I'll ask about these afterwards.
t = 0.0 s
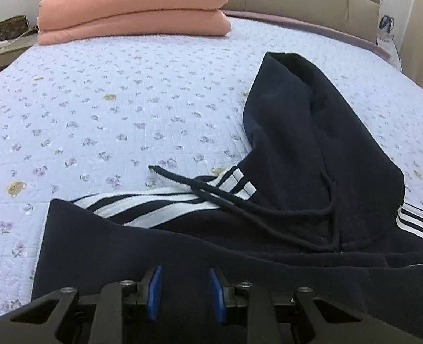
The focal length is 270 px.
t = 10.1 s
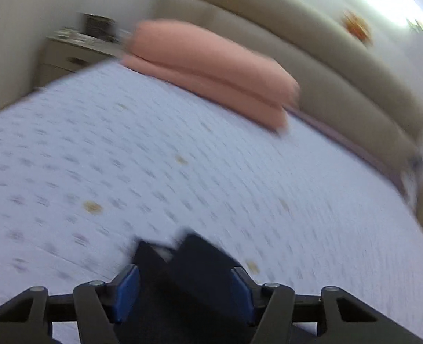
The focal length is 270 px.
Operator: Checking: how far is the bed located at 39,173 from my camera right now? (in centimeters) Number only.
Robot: 31.0
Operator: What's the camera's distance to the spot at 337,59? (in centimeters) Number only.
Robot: 136.1
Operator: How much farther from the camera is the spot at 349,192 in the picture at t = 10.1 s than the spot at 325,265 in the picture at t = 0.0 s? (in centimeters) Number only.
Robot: 68.6
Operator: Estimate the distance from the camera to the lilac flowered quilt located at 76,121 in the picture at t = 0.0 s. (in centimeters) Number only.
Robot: 34.4
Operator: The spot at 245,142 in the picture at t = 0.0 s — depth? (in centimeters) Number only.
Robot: 35.1
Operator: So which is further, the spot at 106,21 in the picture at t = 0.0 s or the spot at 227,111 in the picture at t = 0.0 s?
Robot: spot at 106,21 in the picture at t = 0.0 s
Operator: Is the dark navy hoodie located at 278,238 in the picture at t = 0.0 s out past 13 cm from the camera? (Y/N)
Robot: Y
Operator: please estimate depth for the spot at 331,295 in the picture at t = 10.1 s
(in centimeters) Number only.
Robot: 8.6
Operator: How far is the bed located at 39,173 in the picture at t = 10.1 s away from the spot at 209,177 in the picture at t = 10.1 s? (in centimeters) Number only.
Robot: 29.2
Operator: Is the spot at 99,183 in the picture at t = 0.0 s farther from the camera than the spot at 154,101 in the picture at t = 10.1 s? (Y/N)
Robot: N
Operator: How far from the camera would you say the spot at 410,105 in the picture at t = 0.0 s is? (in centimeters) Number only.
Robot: 70.6
